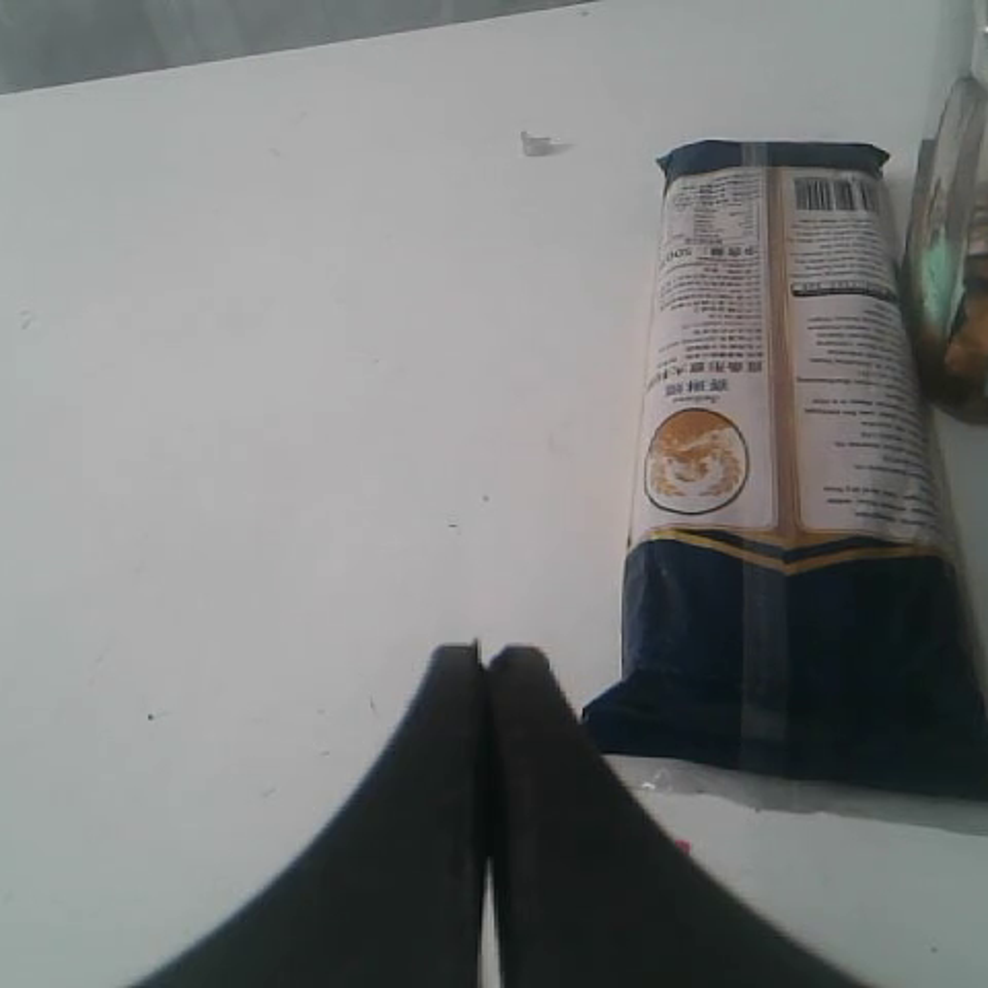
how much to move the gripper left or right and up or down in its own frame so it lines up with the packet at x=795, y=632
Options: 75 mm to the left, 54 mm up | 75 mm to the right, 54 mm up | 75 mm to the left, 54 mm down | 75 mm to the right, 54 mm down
75 mm to the right, 54 mm down
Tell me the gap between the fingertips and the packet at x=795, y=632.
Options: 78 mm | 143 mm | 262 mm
143 mm
